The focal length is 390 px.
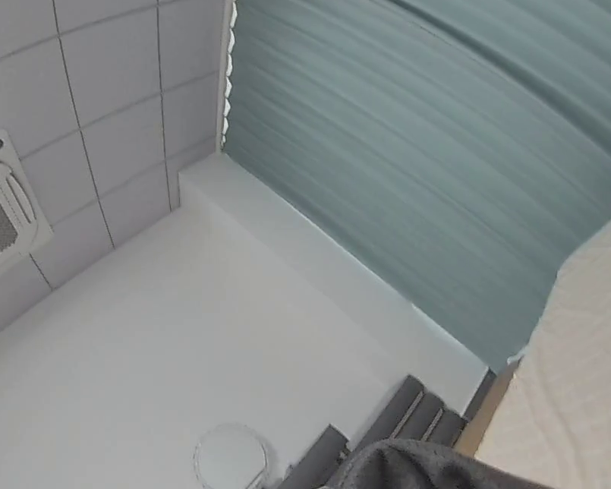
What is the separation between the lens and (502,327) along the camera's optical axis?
7.894ft

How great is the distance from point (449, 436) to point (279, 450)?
1.148 meters

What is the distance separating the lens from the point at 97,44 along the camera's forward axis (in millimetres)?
1960

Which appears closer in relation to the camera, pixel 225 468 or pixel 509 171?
pixel 509 171

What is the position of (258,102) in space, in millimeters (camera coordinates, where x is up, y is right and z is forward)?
(1045, -350, 2844)

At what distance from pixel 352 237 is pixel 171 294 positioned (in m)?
1.463

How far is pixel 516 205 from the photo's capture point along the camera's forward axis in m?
1.938

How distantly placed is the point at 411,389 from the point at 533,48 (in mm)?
2126

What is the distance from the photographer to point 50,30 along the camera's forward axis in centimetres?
169.3

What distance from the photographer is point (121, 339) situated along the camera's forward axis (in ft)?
8.893

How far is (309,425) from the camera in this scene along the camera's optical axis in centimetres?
252.4

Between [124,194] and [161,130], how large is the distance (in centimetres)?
56.3

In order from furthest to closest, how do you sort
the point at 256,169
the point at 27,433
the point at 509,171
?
the point at 256,169 → the point at 27,433 → the point at 509,171

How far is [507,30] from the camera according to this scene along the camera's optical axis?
152.6cm

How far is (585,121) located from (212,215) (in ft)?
8.807

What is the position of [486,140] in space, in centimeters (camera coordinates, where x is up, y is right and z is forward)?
(54.9, 91.6, 187.7)

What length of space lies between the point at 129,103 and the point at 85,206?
0.788 metres

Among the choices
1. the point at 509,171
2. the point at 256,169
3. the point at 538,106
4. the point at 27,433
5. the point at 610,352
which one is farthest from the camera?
the point at 256,169

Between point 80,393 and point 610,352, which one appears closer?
point 610,352

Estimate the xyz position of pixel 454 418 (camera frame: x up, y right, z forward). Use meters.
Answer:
(-1.175, 1.011, 2.400)

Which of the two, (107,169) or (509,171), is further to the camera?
(107,169)

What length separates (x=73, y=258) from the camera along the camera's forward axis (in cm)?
282.0

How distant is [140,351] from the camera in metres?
2.681
